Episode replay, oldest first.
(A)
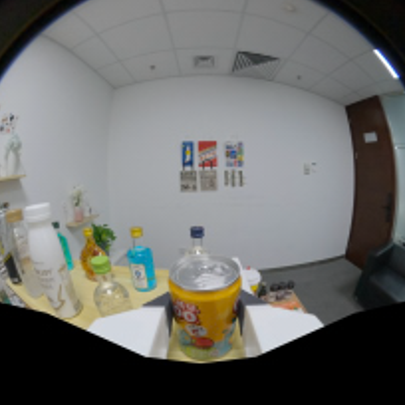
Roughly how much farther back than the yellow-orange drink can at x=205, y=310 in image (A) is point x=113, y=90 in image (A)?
About 164 centimeters further away.
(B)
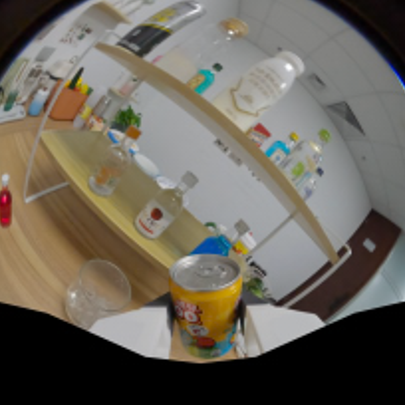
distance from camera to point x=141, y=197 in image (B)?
It's roughly 28 centimeters from the lens.
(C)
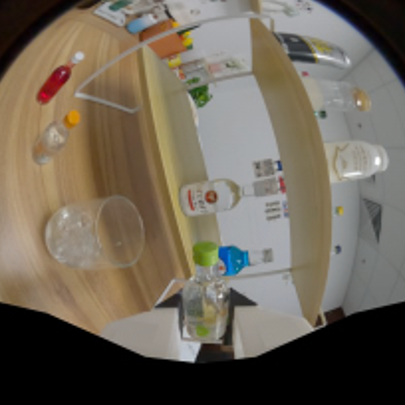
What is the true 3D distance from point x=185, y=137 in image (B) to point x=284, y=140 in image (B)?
Roughly 117 centimeters.
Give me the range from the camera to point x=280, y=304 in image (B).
About 239 centimeters from the camera.
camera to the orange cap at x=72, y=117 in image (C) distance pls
Depth: 12 centimeters.
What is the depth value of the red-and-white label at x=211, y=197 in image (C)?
About 19 centimeters from the camera.
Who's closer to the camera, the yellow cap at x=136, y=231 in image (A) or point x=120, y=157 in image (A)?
The nearer one is the yellow cap at x=136, y=231 in image (A).
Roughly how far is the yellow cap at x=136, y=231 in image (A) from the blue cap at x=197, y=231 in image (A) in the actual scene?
About 9 centimeters.
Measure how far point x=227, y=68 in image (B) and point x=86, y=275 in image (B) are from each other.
They're about 225 centimeters apart.
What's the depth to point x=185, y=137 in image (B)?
The depth is 187 centimeters.
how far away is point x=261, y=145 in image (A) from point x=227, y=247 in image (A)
Roughly 125 centimeters.
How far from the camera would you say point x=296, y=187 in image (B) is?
Its depth is about 18 centimeters.
